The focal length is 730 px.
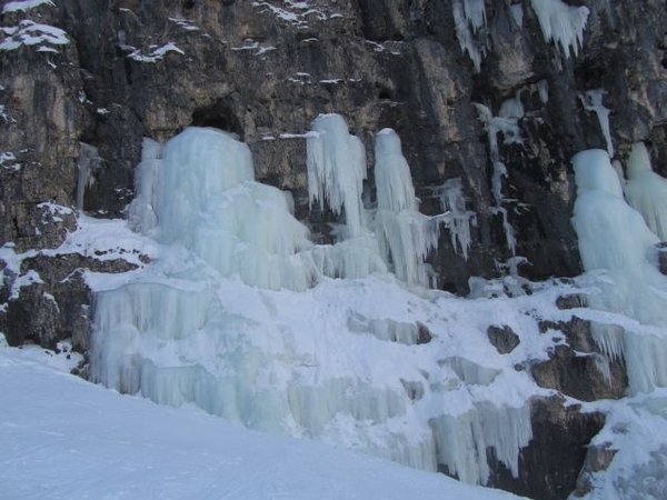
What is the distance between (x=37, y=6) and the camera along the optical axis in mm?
18125

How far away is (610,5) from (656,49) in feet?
6.39

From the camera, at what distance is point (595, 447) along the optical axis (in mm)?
16562

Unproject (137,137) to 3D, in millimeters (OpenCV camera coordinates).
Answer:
(-5074, -2918, 18750)

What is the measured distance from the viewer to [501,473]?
54.1 feet

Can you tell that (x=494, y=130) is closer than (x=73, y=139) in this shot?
No

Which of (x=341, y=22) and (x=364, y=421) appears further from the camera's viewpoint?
(x=341, y=22)

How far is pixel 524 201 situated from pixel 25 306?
13.6 meters

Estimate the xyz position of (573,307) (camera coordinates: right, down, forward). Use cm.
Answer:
(617, 148, 1869)

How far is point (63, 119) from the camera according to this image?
57.0ft

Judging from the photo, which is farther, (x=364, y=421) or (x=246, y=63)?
(x=246, y=63)

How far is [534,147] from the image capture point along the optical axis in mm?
21281

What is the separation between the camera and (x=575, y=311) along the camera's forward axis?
18562mm

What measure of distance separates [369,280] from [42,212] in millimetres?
7991

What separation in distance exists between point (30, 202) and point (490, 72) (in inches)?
525

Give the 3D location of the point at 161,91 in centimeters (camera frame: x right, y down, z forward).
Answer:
(-452, -416, 1906)

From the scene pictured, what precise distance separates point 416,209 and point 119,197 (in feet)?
26.2

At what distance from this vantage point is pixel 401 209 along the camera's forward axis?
1992 cm

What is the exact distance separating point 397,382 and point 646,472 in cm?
577

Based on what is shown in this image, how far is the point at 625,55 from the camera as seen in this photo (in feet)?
69.7

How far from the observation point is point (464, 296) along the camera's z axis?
65.7ft
